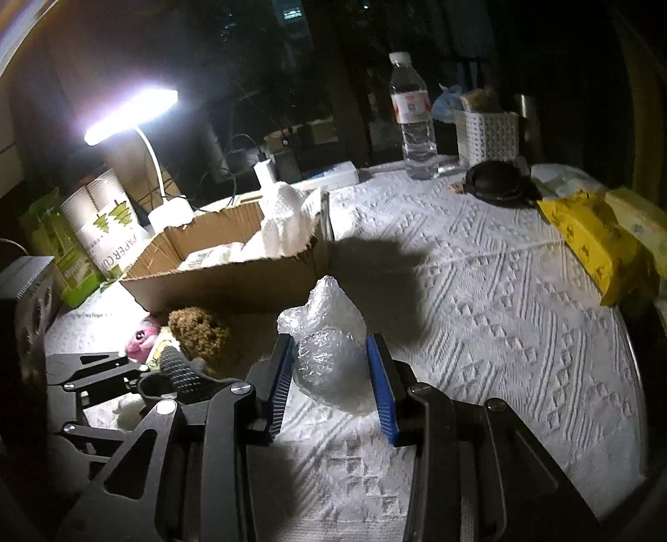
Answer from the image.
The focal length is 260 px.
1. Distance of the spot at pixel [384, 224] from the lens in cm? Round it.
about 32 centimeters
2. How far is the spot at pixel [222, 273] from me, looking through this camera in cm? Round it.
about 21 centimeters
3. Which object, the spot at pixel [398, 194] or the spot at pixel [313, 141], has more distance to the camera?
the spot at pixel [313, 141]
4. If I'm looking through this camera, how far away is the spot at pixel [429, 298] in cm? Round it.
about 21 centimeters
5. Is distance camera to the spot at pixel [250, 160] smaller than 40 centimeters? True or false?
false
6. Estimate depth: the spot at pixel [495, 292]. Use cm. Round it.
about 19 centimeters
